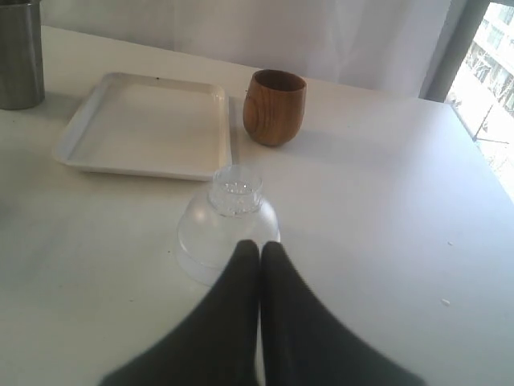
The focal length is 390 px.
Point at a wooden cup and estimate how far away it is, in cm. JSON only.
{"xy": [275, 106], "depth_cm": 46.3}
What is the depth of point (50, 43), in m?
0.68
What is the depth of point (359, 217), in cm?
41.1
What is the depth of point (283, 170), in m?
0.46
